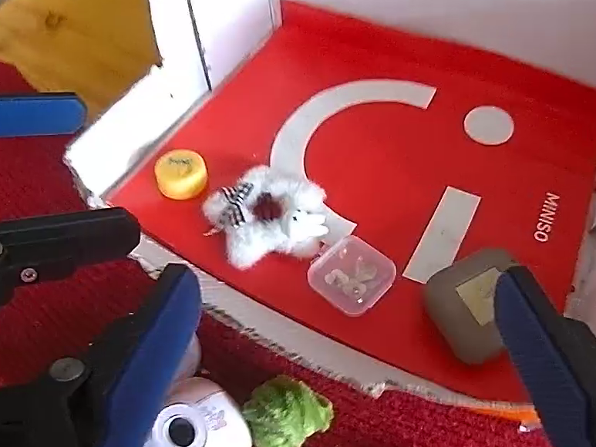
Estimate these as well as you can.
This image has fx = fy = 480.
With the camera turned upside down around its lens axis, which side of the yellow cap at (180, 170) would the white fluffy star be on, right or left?
=> left
If the grey-brown pouch were mistakenly moved to exactly where the white fluffy star is, would it shift to the right or left?
=> left
If a label said the white fluffy star is shorter than the yellow cap at (180, 170), would the label be inaccurate?
=> yes
Is it a mistake to think the white fluffy star is smaller in real life than the yellow cap at (180, 170)?
=> yes
If the picture were rotated 90 degrees to the right, would the grey-brown pouch sit above or below the yellow cap at (180, 170)?
=> below
